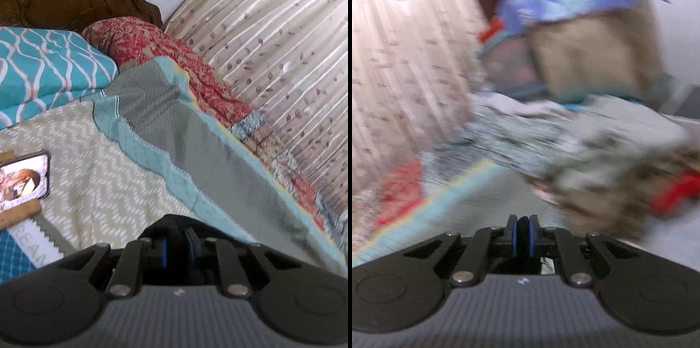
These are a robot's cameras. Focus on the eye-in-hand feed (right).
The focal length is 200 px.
How far away does the spot at pixel (559, 182) sit from the point where this was shot? (in cm)
About 37.3cm.

What's the camera depth reading for the spot at pixel (642, 89)? (in cm)
About 38.8cm.

Depth check: which is nearer the camera, the spot at pixel (664, 297) or the spot at pixel (678, 198)?
The spot at pixel (664, 297).

Would you say the spot at pixel (442, 101) or the spot at pixel (657, 30) is farther from the camera?
The spot at pixel (442, 101).

Camera distance of the spot at pixel (437, 260)? (in cm)
About 6.2cm.

